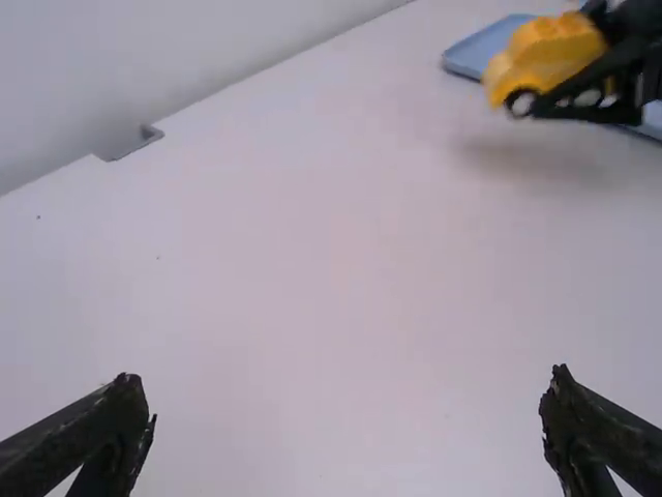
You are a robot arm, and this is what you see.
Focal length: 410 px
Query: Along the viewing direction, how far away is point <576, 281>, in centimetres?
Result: About 29.6 cm
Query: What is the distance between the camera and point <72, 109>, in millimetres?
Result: About 389 mm
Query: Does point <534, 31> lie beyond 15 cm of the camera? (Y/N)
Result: Y
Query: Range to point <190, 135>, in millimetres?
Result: About 422 mm
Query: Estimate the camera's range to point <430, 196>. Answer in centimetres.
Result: About 35.8 cm
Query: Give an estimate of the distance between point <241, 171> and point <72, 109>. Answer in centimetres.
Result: About 17.9 cm
